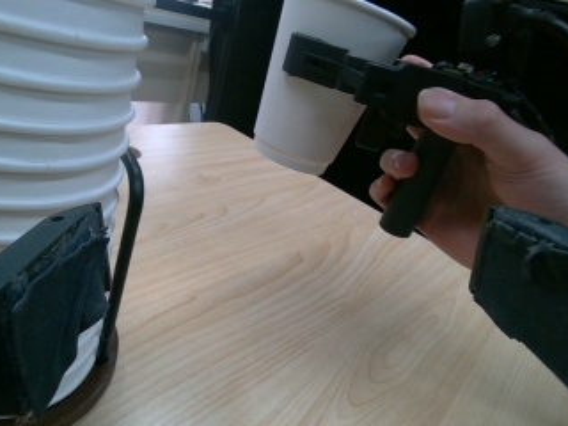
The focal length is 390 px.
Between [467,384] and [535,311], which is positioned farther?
[467,384]

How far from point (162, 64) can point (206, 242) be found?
1678 millimetres

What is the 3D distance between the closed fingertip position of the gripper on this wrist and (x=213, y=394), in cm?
15.7

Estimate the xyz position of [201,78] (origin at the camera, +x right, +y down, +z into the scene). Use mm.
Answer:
(-428, -691, 1954)

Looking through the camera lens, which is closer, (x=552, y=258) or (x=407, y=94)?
(x=552, y=258)

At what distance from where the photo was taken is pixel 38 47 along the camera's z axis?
103mm

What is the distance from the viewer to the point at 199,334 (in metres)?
0.26

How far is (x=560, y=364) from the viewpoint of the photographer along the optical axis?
77 mm

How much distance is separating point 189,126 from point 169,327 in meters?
0.46

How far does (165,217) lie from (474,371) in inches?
11.88

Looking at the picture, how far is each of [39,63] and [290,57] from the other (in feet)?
0.52

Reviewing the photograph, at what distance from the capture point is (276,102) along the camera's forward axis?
256mm

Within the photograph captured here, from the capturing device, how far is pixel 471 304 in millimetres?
408

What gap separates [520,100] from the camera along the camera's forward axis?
8.66 inches

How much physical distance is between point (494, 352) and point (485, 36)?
0.872 ft

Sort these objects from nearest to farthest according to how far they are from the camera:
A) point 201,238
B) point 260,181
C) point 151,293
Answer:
point 151,293, point 201,238, point 260,181

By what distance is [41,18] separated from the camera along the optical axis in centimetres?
10.0

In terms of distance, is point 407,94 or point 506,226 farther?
point 407,94

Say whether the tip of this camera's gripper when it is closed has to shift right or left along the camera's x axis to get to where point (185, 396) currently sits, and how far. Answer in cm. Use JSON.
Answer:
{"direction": "left", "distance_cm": 5.7}

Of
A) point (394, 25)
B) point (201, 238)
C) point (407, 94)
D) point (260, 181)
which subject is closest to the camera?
point (407, 94)

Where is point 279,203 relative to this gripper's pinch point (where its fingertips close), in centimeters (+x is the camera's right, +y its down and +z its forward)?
(-0.6, -2.0, 37.0)

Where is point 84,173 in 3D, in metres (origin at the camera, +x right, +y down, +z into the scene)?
(-0.073, -0.015, 0.134)

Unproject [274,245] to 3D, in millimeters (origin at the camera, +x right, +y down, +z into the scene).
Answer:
(-11, 33, 394)

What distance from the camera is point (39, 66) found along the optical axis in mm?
105

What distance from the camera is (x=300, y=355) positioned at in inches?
10.84

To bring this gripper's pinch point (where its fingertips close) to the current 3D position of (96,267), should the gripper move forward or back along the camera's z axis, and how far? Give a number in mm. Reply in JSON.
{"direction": "back", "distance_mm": 33}

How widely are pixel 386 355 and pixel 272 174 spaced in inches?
12.65
